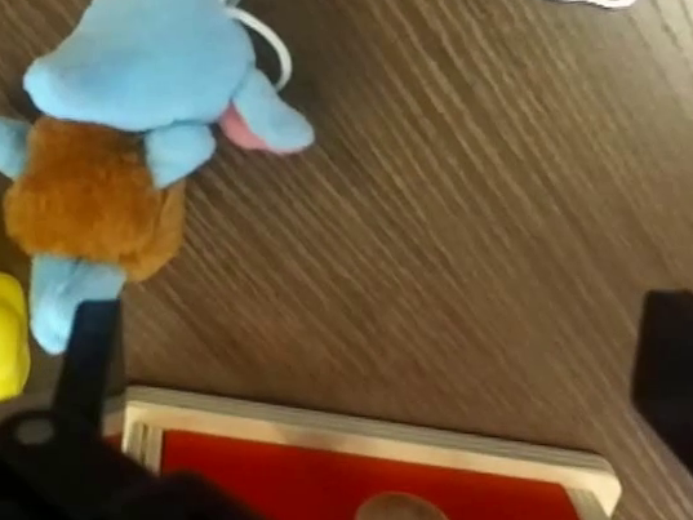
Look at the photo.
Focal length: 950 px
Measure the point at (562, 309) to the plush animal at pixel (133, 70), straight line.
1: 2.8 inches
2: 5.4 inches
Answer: 2
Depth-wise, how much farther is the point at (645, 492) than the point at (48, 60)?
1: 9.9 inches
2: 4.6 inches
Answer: 2
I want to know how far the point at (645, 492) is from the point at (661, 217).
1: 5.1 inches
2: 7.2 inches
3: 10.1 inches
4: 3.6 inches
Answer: 4
